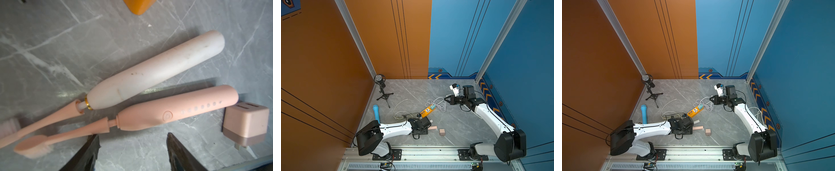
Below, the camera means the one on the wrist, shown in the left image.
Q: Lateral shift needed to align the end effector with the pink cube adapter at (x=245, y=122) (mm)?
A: right by 138 millimeters
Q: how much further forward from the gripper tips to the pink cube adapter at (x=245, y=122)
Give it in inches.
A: around 0.9 inches
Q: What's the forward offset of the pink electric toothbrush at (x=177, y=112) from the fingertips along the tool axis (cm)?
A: around 1.2 centimeters
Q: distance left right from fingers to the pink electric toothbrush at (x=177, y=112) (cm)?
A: right by 4.4 centimeters
